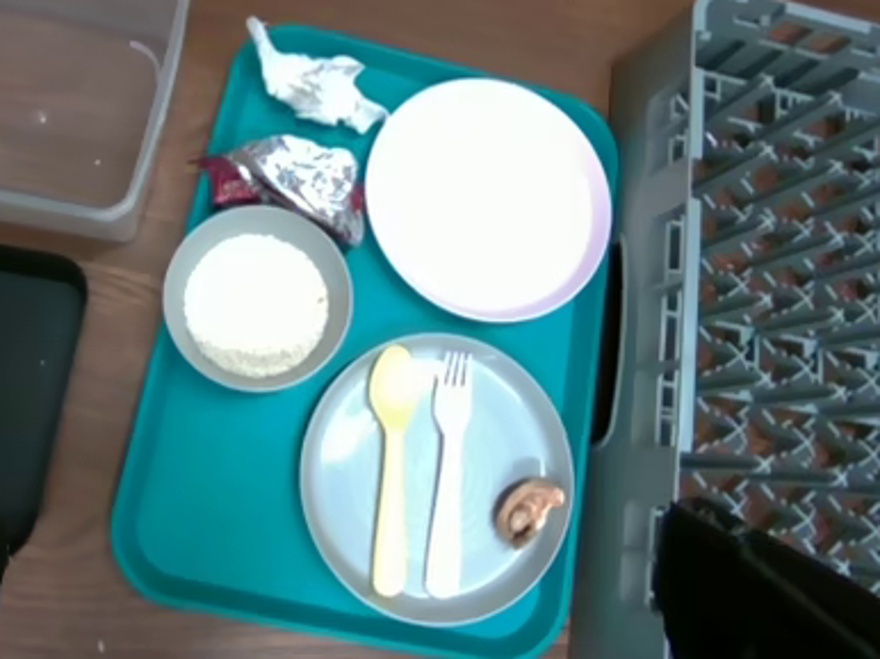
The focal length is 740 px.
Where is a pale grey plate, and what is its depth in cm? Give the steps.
Pixel: (516, 448)
Edge pixels: (436, 334), (436, 625)
Size in the image = 625 - 334 = 291 px
Actual size ~ 18.9 cm
Depth = focal length * actual size / size in the image = 740 * 18.9 / 291 = 48.1 cm
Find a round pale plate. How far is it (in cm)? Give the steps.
Pixel: (484, 172)
Edge pixels: (368, 199), (609, 199)
Size in the image = 609 - 368 = 241 px
Actual size ~ 18.3 cm
Depth = focal length * actual size / size in the image = 740 * 18.3 / 241 = 56.2 cm
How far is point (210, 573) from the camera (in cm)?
47.0
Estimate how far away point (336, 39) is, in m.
0.563
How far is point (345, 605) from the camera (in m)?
0.477
